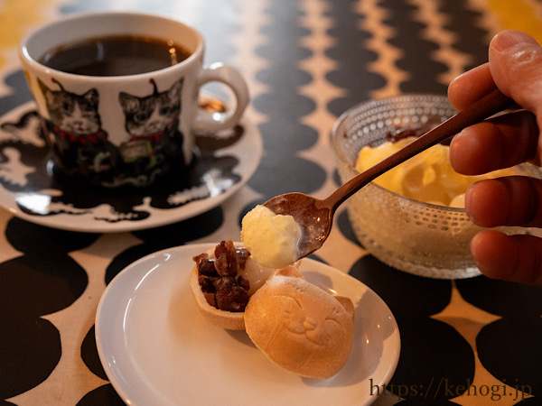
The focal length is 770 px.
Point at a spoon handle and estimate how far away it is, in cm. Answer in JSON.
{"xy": [425, 143], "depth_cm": 30.7}
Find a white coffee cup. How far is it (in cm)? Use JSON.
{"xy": [124, 102], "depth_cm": 36.6}
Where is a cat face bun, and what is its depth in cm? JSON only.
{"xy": [301, 325], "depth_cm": 30.0}
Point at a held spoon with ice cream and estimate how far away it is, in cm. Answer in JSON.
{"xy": [314, 216], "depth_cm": 32.7}
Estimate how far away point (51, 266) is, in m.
0.359
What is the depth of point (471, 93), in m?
0.334
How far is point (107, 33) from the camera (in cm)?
42.4
